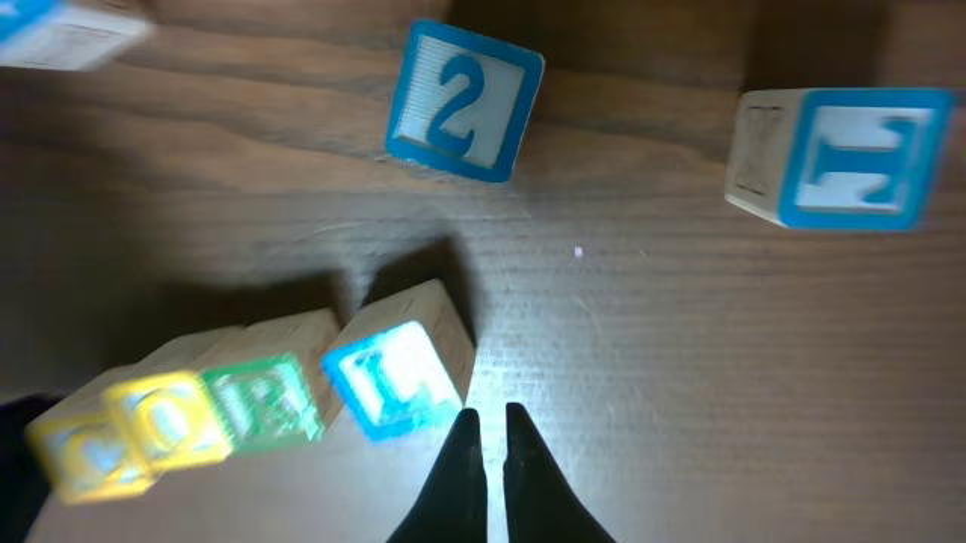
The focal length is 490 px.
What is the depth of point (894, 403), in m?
0.156
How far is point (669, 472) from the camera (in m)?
0.170
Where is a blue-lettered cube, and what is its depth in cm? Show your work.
Pixel: (836, 148)
Opposite edges: (839, 89), (839, 228)
Size in the image = 228 - 89 = 139 px
True size: about 3.0 cm
Distance = focal length * true size / size in the image = 490 * 3.0 / 139 = 10.6 cm
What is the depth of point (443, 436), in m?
0.172
